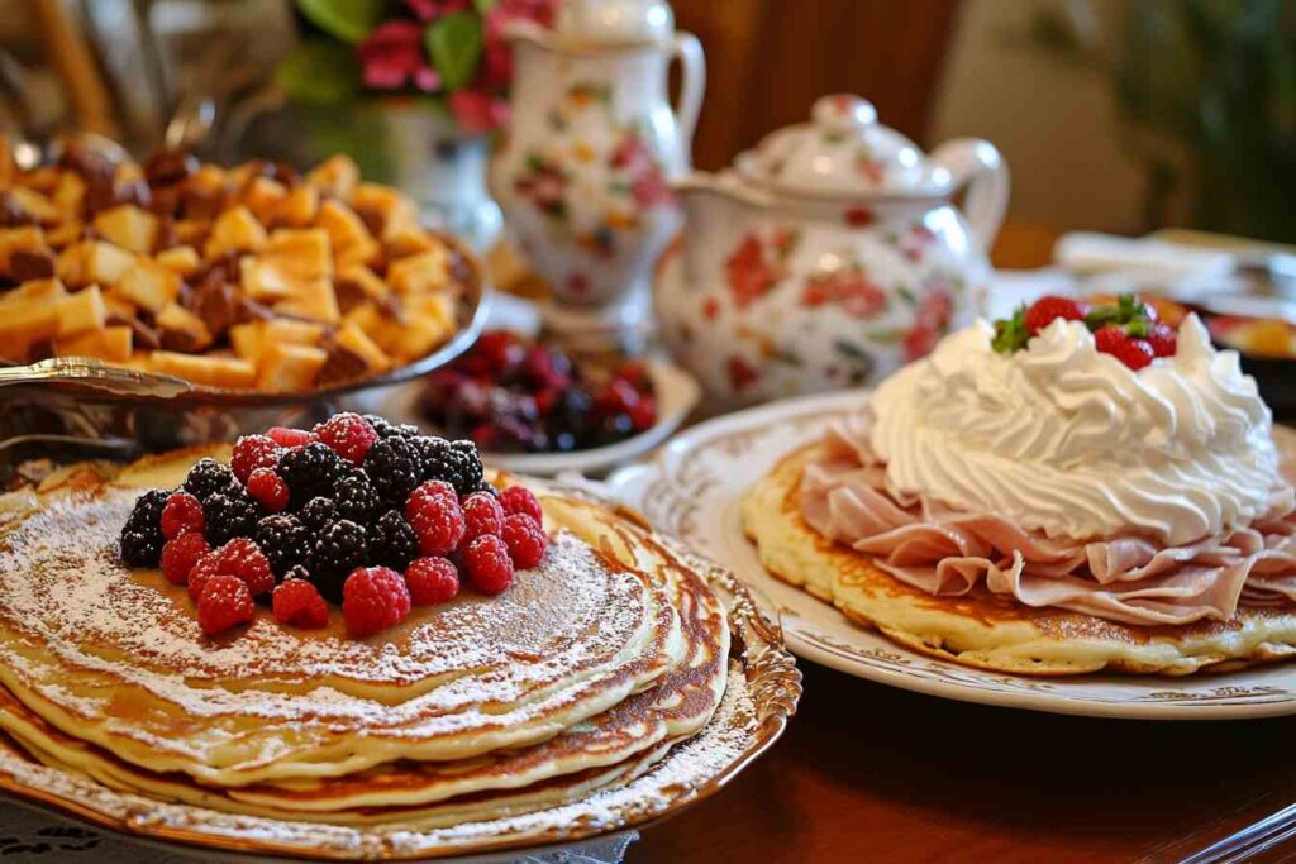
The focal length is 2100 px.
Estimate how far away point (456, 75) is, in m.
1.108
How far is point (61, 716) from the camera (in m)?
0.639
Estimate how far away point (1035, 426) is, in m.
0.794
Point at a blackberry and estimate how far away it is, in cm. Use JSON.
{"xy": [336, 557], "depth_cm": 67.3}
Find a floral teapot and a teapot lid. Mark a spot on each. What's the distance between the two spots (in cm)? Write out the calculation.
Floral teapot: at (828, 257), depth ≈ 98.1 cm
Teapot lid: at (842, 157), depth ≈ 97.3 cm
Difference across the image ≈ 4.6 cm
Depth difference = 98.1 − 97.3 = 0.8 cm
Straight-line distance = √(difference across the image² + depth difference²) = √(4.6² + 0.8²) = 4.7 cm
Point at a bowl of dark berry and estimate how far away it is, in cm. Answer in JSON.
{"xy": [547, 406], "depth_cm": 94.0}
